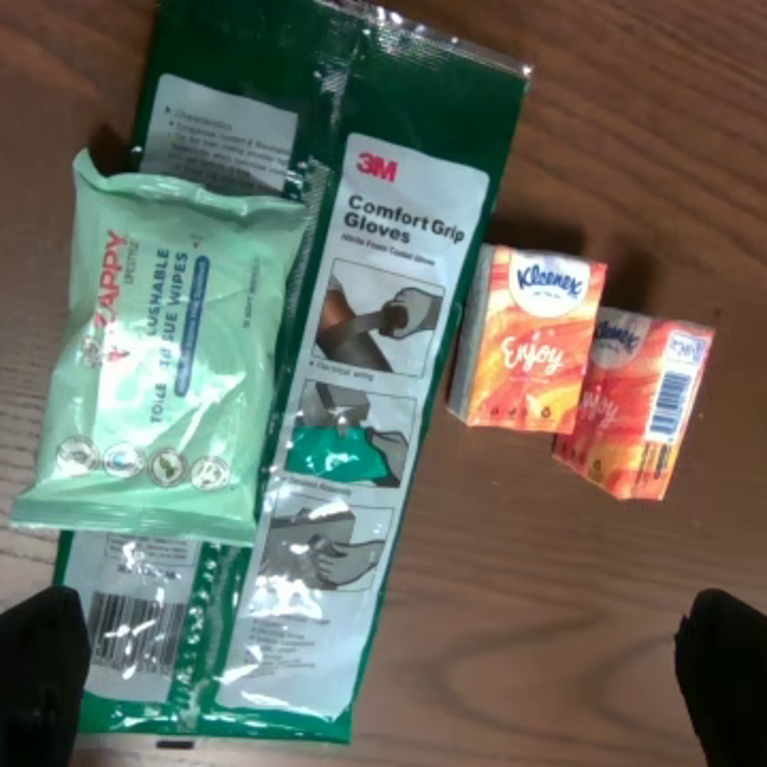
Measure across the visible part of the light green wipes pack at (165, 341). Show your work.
Physical size ≈ 12.5 cm
Edges: (132, 531), (194, 183)
Size in the image = √((194 − 132)² + (531 − 183)²) = 353 px
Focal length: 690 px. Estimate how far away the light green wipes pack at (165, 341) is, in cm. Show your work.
Distance = focal length × physical size ÷ size in the image = 690 × 12.5 ÷ 353 = 24.4 cm
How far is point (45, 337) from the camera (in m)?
0.253
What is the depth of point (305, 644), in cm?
29.3
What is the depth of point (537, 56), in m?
0.281
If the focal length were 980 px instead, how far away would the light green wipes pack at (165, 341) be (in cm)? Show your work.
Distance = focal length × physical size ÷ size in the image = 980 × 12.5 ÷ 353 = 34.7 cm
